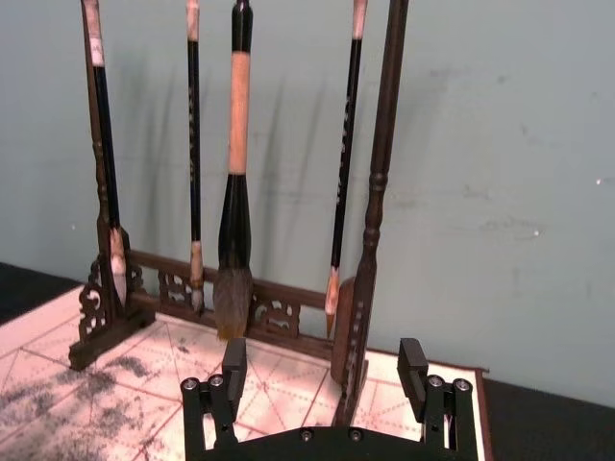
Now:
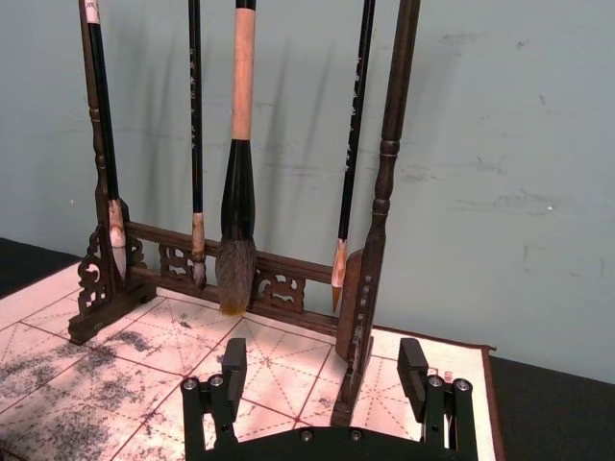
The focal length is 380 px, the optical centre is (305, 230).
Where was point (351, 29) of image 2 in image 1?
[342, 65]
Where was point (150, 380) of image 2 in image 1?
[148, 406]
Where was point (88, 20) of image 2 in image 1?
[94, 62]
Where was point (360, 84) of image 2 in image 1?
[349, 122]
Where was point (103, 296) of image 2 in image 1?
[103, 322]
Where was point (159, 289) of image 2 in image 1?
[158, 314]
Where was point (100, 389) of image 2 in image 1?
[99, 416]
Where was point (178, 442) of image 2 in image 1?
out of view
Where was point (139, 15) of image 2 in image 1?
[141, 52]
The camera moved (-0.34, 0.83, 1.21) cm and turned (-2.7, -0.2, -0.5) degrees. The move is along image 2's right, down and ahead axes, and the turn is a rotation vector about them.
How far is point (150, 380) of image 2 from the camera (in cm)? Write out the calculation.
Same point in image 1: (148, 406)
Lens distortion: small
Corrected for the turn = (148, 406) rotated by (2.7, 0.2, 0.5) degrees = (151, 383)
Parallax in y = 383 - 380 = 3 px, too small to triangulate
Depth: about 30.9 cm
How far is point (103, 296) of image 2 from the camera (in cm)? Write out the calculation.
Same point in image 1: (103, 322)
Lens distortion: small
Corrected for the turn = (103, 322) rotated by (2.7, 0.2, 0.5) degrees = (106, 301)
Parallax in y = 301 - 296 = 5 px, too small to triangulate
Depth: about 36.7 cm
